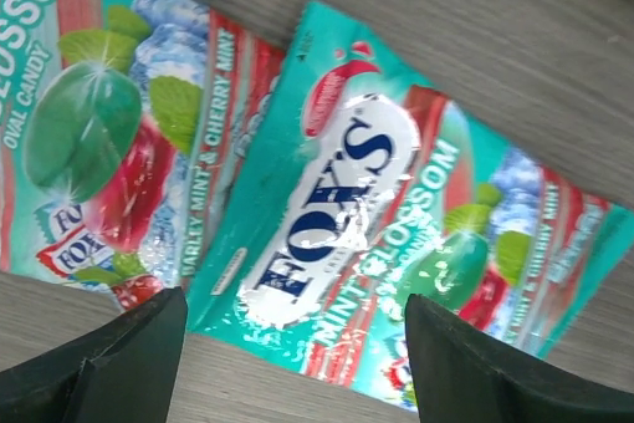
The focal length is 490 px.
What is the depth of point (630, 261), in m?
0.244
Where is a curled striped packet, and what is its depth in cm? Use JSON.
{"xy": [82, 103], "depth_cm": 15.5}
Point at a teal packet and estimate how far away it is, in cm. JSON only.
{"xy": [376, 197], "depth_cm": 18.5}
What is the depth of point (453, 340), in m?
0.103
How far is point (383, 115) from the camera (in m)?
0.178
